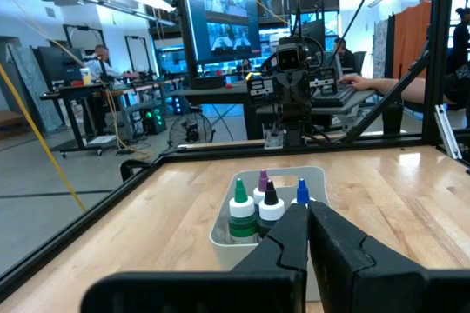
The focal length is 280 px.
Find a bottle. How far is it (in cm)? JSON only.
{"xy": [244, 229], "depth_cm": 31.0}
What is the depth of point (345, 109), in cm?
102.8
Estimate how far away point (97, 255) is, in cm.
41.3
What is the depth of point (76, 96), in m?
3.834
